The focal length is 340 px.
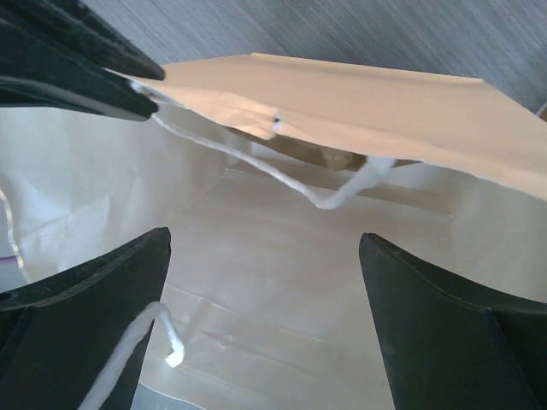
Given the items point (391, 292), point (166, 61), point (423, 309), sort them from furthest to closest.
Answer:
point (166, 61) > point (391, 292) > point (423, 309)

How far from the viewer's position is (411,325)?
10.0 centimetres

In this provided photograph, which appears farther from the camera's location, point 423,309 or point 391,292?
point 391,292

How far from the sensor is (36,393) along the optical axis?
69mm

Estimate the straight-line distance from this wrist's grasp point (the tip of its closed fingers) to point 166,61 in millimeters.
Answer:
317

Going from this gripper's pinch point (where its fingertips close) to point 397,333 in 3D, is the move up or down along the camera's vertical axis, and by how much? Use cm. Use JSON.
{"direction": "down", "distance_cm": 2.5}

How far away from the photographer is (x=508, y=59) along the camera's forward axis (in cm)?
32.5

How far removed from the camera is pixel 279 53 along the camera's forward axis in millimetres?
357

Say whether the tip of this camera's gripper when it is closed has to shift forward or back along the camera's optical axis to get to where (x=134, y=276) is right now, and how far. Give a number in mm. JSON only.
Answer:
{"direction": "back", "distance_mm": 42}

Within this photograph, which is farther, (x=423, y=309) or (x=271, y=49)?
(x=271, y=49)

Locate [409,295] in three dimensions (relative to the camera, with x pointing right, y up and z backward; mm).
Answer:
(41, -27, -101)

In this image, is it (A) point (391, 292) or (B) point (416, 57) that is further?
(B) point (416, 57)

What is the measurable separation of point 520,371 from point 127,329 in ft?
0.329

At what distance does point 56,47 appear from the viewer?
73 millimetres

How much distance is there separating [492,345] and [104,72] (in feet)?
0.350

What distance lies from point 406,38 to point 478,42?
0.224 ft

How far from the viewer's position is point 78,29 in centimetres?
7.6

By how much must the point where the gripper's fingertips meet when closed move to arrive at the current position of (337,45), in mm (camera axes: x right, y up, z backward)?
(68, 183, -197)

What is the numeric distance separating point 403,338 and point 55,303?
9.6cm

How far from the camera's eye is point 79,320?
0.078 metres

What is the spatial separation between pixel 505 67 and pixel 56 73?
39.0cm

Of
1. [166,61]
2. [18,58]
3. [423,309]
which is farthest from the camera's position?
[166,61]

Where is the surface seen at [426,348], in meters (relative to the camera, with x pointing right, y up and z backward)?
(0.041, -0.039, -0.090)

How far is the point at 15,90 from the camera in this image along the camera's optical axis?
3.35 inches

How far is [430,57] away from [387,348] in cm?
31.7

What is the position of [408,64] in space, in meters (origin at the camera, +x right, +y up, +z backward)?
(0.138, 0.144, -0.341)

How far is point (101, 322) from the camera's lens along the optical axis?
0.288 feet
